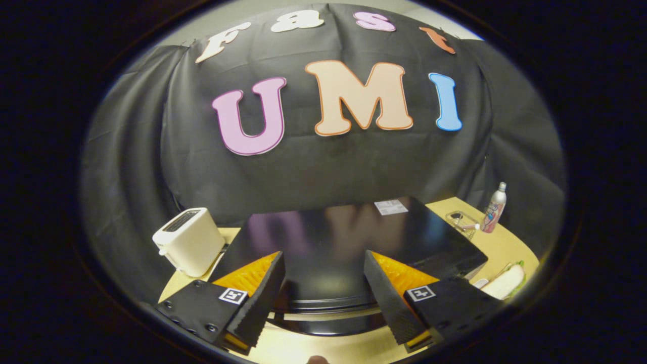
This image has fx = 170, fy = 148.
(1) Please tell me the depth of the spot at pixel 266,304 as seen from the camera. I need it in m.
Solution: I'd estimate 0.077 metres.
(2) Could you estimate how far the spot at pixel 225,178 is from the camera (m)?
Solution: Approximately 0.544 metres.
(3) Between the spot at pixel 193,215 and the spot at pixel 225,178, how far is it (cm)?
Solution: Estimated: 21.8 centimetres.
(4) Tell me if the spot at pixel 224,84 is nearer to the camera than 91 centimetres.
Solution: yes
